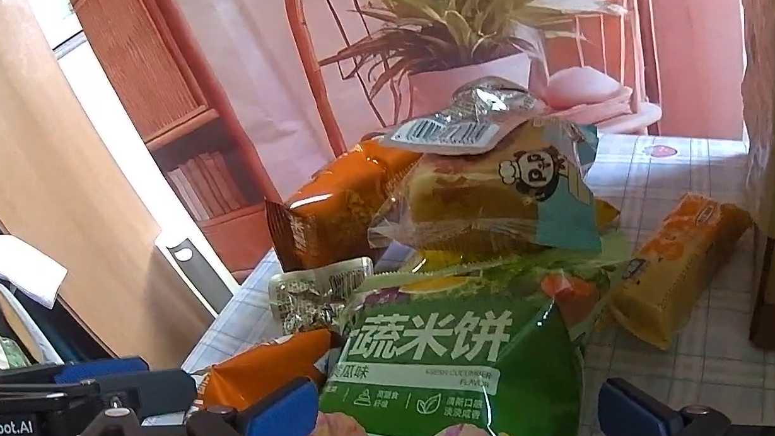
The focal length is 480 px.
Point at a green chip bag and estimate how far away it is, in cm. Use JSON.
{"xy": [451, 398], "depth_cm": 15.3}
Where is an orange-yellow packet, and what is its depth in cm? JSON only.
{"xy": [678, 261], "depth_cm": 23.9}
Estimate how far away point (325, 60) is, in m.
0.52
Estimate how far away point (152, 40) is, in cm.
48.9
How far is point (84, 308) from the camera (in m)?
0.84
